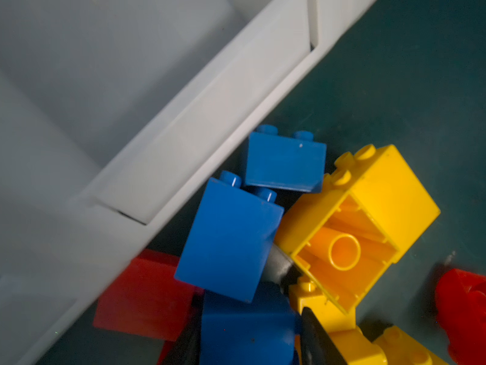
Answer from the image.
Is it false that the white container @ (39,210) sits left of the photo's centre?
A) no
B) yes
A
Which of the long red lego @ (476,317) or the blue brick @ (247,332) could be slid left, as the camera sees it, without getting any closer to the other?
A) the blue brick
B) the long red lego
A
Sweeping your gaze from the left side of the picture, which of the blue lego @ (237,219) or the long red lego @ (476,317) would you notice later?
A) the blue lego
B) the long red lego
B
